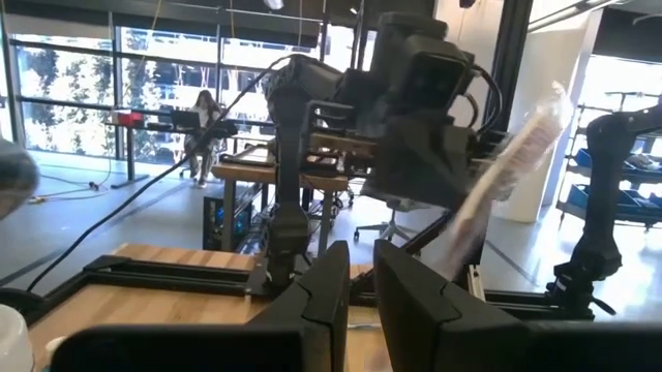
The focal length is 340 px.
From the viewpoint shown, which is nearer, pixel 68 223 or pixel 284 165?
pixel 284 165

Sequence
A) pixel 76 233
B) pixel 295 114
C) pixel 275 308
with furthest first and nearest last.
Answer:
pixel 76 233 > pixel 295 114 > pixel 275 308

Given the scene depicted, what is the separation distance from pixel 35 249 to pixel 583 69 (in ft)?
17.413

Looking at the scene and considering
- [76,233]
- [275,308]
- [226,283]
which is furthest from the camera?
[76,233]

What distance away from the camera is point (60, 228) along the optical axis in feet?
8.667

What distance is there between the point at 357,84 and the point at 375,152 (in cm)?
12.0

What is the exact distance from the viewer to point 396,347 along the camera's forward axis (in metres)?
0.081

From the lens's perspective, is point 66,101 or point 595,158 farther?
point 66,101

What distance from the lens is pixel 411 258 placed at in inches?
3.49

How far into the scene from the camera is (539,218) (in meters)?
4.053

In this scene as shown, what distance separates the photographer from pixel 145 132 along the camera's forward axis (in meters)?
3.987

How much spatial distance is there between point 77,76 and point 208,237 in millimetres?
3231

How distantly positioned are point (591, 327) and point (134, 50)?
484.8 cm

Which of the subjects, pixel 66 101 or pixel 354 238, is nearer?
pixel 354 238

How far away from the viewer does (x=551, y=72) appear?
3.585 metres

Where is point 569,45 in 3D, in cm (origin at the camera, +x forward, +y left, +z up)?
(352.0, -251.2, 152.4)

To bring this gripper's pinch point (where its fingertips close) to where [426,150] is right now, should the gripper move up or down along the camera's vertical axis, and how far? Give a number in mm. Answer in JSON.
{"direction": "up", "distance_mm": 46}

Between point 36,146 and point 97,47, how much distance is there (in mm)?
1478

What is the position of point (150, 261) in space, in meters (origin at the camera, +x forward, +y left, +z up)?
(0.697, 0.383, -0.153)

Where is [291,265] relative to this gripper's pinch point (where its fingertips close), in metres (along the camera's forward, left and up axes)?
(0.542, 0.092, -0.129)

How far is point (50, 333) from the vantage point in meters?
0.492

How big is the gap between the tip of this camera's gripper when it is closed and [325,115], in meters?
0.159

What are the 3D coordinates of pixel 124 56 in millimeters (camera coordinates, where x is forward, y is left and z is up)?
(3939, 2478, 1580)

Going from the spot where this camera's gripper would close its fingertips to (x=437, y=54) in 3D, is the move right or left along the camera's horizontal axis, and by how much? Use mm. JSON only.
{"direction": "right", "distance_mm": 69}

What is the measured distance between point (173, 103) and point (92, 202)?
146.8 centimetres

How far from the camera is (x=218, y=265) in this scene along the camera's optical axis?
2.392 ft

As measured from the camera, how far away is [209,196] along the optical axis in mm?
2387
